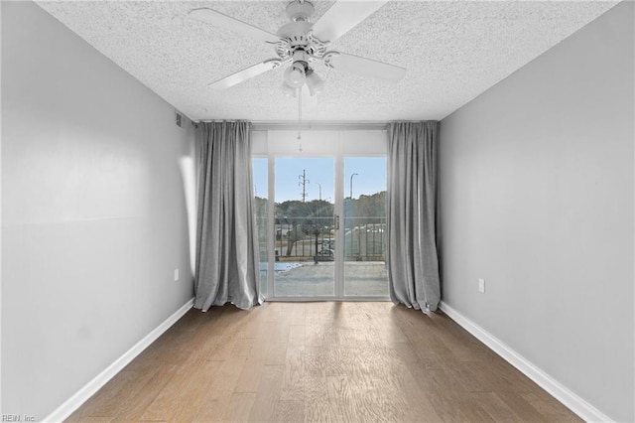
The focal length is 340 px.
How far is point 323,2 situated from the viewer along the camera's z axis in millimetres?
1821

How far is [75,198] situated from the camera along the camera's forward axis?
6.99 ft

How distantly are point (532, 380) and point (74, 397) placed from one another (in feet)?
9.93

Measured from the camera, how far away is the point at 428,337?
3.21 m

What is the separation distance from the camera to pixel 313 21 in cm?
199

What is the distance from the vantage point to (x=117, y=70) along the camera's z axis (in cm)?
258

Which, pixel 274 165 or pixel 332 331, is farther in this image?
pixel 274 165

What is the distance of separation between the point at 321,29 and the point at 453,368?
250 centimetres

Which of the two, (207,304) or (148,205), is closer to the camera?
(148,205)

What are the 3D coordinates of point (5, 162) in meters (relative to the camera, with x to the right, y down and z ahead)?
(-1.50, -0.24, 1.64)

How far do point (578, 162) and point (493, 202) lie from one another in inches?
38.1

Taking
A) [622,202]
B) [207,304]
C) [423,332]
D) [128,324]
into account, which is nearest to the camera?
[622,202]

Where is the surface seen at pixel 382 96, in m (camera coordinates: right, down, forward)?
(0.63, -1.11, 3.30)

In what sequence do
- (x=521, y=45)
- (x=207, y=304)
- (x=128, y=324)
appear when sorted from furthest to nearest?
(x=207, y=304)
(x=128, y=324)
(x=521, y=45)

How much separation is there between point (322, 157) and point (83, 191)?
109 inches

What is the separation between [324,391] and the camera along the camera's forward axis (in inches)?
89.8

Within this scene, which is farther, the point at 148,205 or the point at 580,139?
the point at 148,205

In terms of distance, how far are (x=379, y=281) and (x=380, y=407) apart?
2348 millimetres

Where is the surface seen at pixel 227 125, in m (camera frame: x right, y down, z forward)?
(-1.10, -1.05, 4.18)

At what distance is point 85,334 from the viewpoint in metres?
2.21

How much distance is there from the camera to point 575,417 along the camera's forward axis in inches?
79.4

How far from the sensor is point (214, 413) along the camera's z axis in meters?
2.06

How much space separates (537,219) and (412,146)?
196 centimetres
